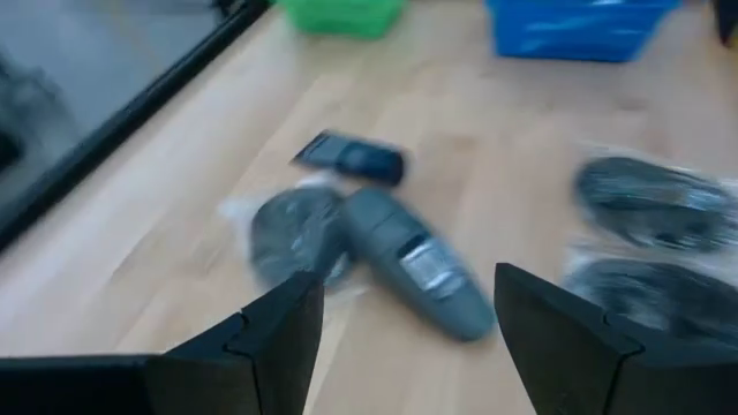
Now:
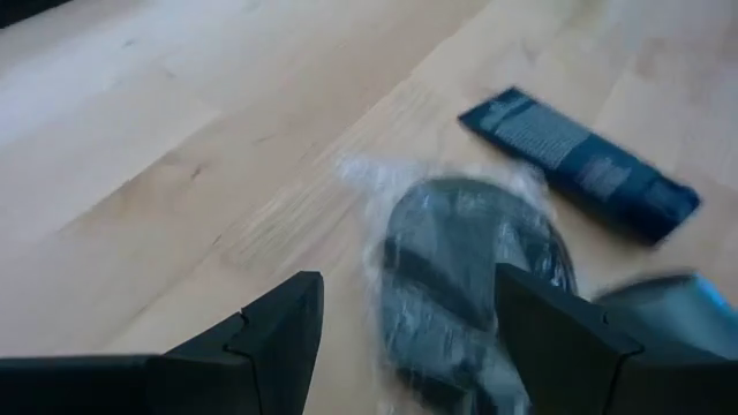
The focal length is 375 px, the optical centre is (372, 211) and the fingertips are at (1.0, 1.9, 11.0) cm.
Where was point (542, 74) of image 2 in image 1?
[344, 115]
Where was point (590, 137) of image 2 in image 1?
[350, 143]
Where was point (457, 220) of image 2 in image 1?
[286, 214]
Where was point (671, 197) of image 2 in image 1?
[385, 158]
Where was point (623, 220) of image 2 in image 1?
[373, 177]
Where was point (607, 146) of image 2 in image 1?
[356, 144]
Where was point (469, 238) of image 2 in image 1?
[292, 220]
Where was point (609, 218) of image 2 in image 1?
[368, 178]
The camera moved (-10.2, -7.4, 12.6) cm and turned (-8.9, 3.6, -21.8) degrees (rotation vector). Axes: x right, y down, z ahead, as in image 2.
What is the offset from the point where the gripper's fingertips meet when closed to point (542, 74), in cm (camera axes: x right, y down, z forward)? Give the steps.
Same point in image 1: (344, 115)
Lens distortion: small
Without the rotation = (344, 115) rotated by (8.9, -3.6, 21.8) degrees = (370, 42)
Disparity in x = 370 - 542 = -172 px
Pixels from centre = 370 - 372 = -2 px
Depth = (focal length × move right - pixels from centre × move ahead) / disparity = (375 × (-10.2) - (-2) × 12.6) / (-172) = (-3825 - (-25.2)) / (-172) = -3799.8 / (-172) = 22.1 cm
Right of the camera = (x - centre x) × depth / focal length = (542 - 372) × 22.1 / 375 = 10.0 cm
Down from the camera = (y - centre y) × depth / focal length = (74 - 211) × 22.1 / 375 = -8.1 cm
From the fingertips = (right, down, depth) - fingertips = (10.0, -8.1, 22.1) - (1.0, 1.9, 11.0) = (9.0, -10.0, 11.1) cm
Would closing now pinch that exact spot? no
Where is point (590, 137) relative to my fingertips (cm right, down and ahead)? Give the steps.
Same point in image 1: (350, 143)
Lens distortion: small
Without the rotation = (350, 143) rotated by (8.9, -3.6, 21.8) degrees = (365, 74)
Disparity in x = 365 - 590 = -225 px
Pixels from centre = 365 - 372 = -7 px
Depth = (focal length × move right - pixels from centre × move ahead) / disparity = (375 × (-10.2) - (-7) × 12.6) / (-225) = (-3825 - (-88.2)) / (-225) = -3736.8 / (-225) = 16.6 cm
Right of the camera ≈ 9.8 cm
Down from the camera ≈ -3.3 cm
From the fingertips = (right, down, depth) - fingertips = (9.8, -3.3, 16.6) - (1.0, 1.9, 11.0) = (8.8, -5.2, 5.6) cm
Would closing now pinch that exact spot? no
